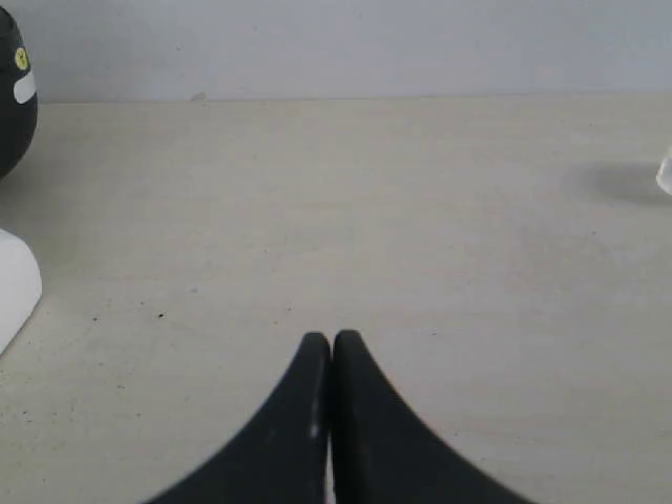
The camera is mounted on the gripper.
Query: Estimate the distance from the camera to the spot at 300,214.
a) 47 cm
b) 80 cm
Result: a) 47 cm
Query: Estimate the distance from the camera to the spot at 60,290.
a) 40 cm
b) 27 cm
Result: a) 40 cm
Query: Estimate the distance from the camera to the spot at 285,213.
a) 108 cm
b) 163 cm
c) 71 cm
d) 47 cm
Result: d) 47 cm
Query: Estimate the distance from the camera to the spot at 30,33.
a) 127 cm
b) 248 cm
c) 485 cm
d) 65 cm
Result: d) 65 cm
